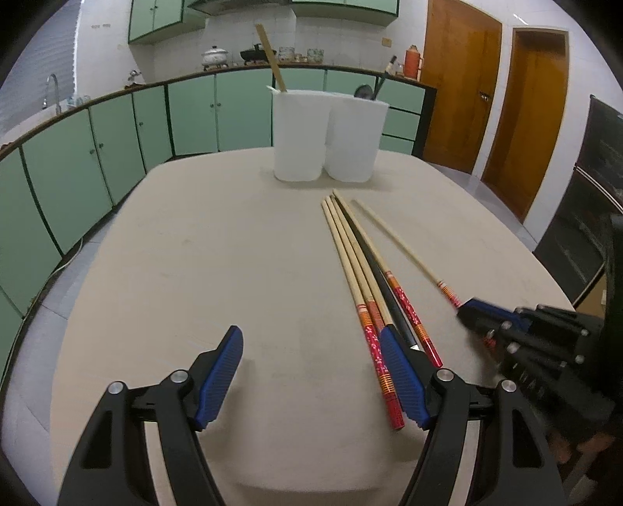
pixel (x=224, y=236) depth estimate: 22 centimeters
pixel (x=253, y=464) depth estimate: 9 centimeters
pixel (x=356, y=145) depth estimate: 29 centimeters
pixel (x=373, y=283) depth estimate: 18 centimeters
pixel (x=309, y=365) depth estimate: 14 centimeters
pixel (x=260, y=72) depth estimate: 129 centimeters
